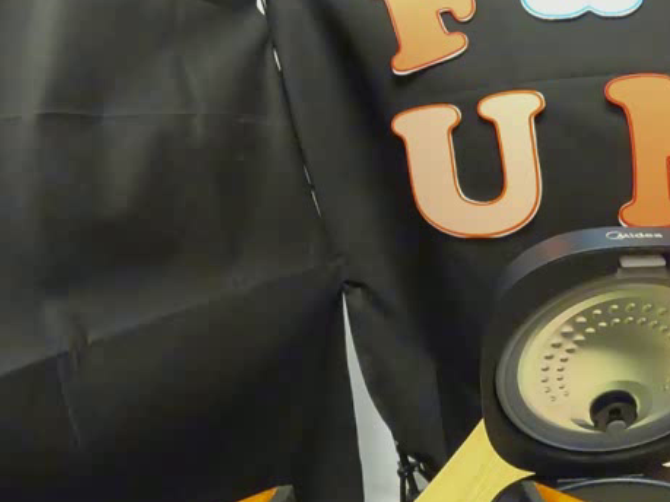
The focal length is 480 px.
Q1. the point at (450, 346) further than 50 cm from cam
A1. yep

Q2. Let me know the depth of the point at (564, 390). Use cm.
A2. roughly 35.0 cm

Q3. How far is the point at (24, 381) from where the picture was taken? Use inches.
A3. roughly 20.3 in

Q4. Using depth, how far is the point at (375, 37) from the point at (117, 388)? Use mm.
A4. roughly 1010 mm

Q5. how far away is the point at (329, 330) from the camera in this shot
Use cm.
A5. roughly 116.4 cm

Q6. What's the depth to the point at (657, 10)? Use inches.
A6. roughly 23.4 in

